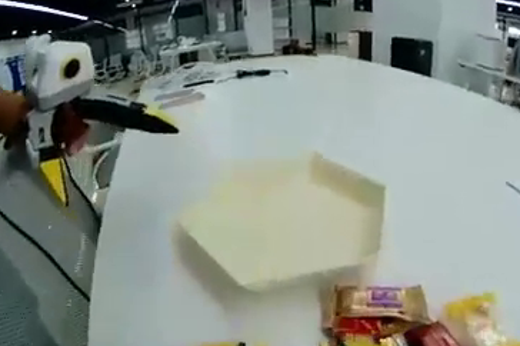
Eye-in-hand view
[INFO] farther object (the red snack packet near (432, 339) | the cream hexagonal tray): cream hexagonal tray
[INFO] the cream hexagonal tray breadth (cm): 20.6
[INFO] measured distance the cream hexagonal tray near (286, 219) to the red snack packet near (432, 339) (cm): 19.4
